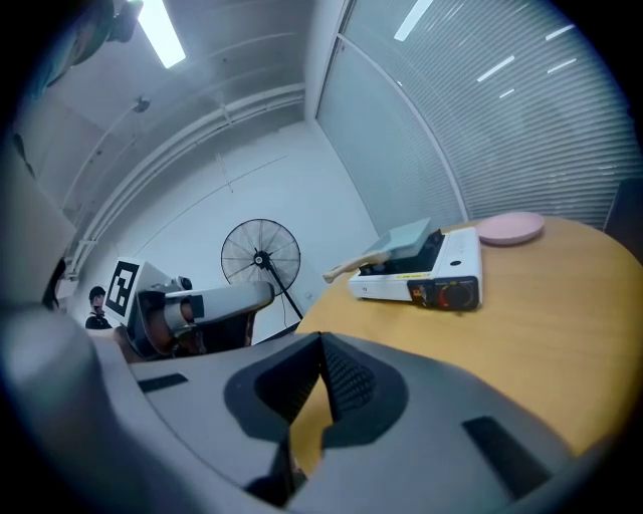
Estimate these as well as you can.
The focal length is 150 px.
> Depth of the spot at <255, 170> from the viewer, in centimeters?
About 177 cm.
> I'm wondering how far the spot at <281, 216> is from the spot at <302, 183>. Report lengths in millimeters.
About 505 mm.
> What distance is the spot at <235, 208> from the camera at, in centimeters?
About 174 cm.
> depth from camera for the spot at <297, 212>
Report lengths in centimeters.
About 180 cm.
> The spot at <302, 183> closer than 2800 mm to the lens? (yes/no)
Yes.
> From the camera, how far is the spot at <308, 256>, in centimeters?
About 182 cm.
